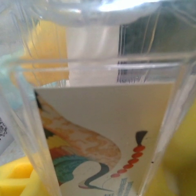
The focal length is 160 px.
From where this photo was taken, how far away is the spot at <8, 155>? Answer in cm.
The depth is 60.5cm.

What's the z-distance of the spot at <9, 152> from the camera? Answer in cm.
It's about 61.5cm away.

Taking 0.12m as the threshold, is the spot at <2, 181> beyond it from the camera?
no

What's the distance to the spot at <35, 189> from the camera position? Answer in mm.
About 57mm from the camera.

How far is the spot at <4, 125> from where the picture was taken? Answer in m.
Approximately 0.655m.

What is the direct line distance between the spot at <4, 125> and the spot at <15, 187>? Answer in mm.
Around 699mm.

